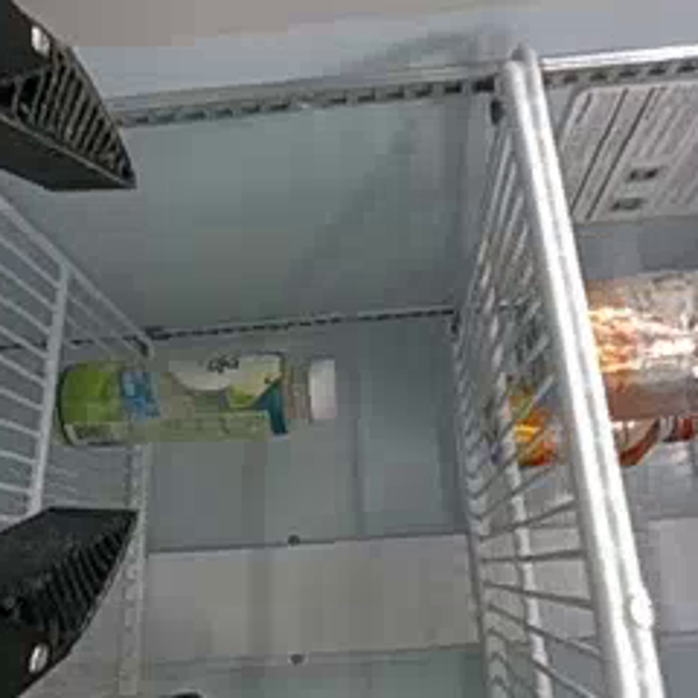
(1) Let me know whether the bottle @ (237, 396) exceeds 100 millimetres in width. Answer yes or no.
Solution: no
